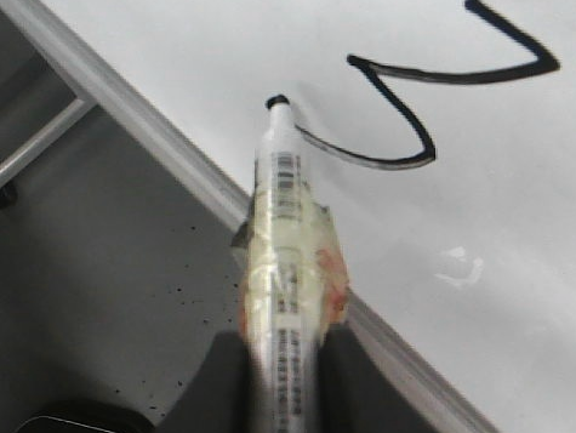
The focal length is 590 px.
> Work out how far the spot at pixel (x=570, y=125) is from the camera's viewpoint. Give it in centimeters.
13.6cm.
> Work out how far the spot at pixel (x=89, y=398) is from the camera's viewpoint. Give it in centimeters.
104.7cm.
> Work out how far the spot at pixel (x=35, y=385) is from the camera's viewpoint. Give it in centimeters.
106.1cm.
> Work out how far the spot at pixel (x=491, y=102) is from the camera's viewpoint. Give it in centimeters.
14.6cm.
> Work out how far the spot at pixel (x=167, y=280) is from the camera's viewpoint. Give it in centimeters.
109.2cm.
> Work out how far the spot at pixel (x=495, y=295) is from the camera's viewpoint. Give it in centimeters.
17.4cm.
